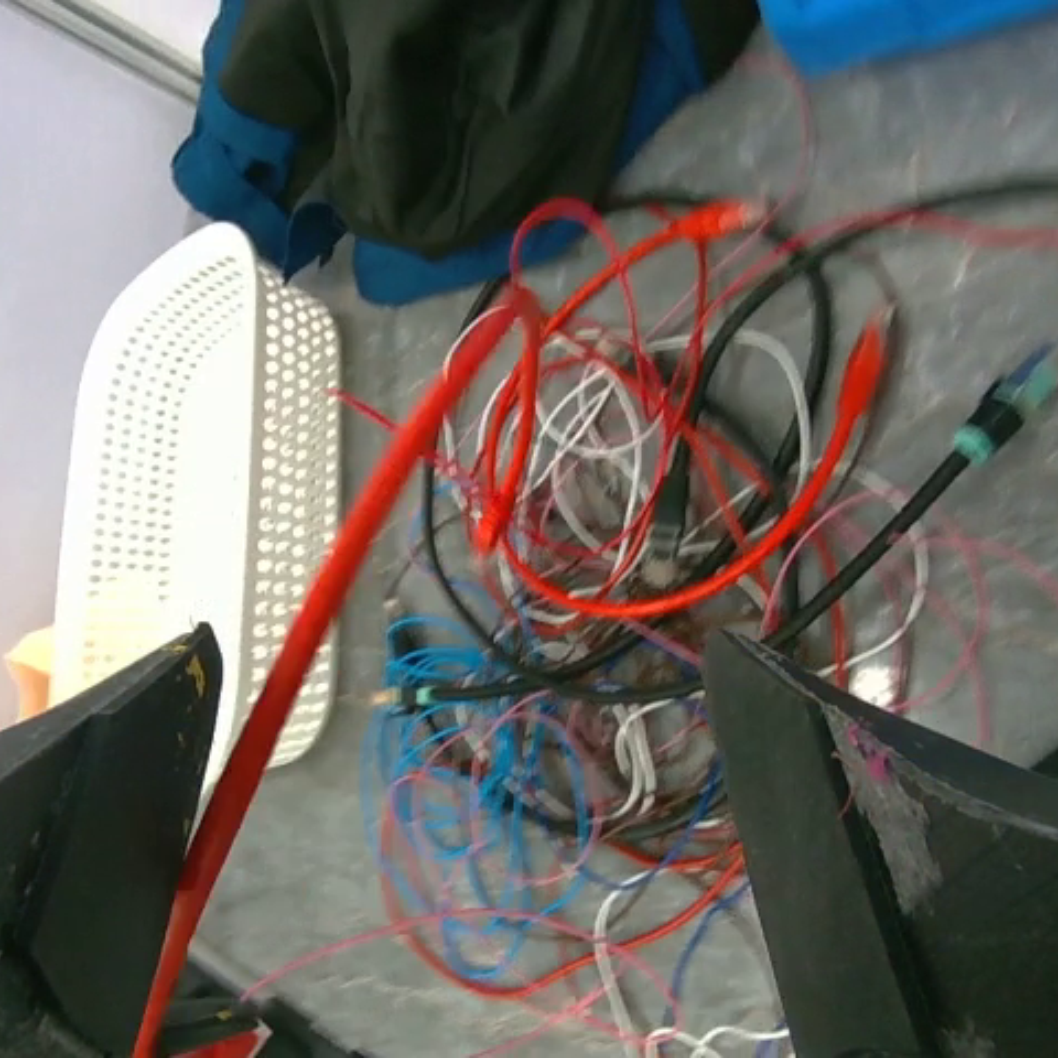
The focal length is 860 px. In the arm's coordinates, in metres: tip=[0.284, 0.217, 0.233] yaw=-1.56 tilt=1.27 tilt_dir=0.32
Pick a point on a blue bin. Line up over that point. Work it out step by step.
Blue bin: pixel (827, 34)
Where the gripper would land: (898, 710)
Gap right in the picture: about 0.027 m, after correcting for the viewing angle (in raw pixels, the point is left of the landing spot)
Gap up in the picture: about 0.236 m
Picture right, in the arm's axes = (cos(yaw), sin(yaw)) = (cos(-1.56), sin(-1.56)) = (0.011, -1.000)
Picture up, in the arm's axes = (-sin(yaw), cos(yaw)) = (1.000, 0.011)
Move = gap right * picture right + gap up * picture up = 0.027 * (0.011, -1.000) + 0.236 * (1.000, 0.011) = (0.236, -0.024) m
New position = tip + move = (0.284, 0.217) + (0.236, -0.024) = (0.520, 0.193) m
Length of the move = sqrt(0.236^2 + (-0.024)^2) = 0.237 m
Lined up before moving (within 0.02 m)? 0.237 >= 0.02, so no
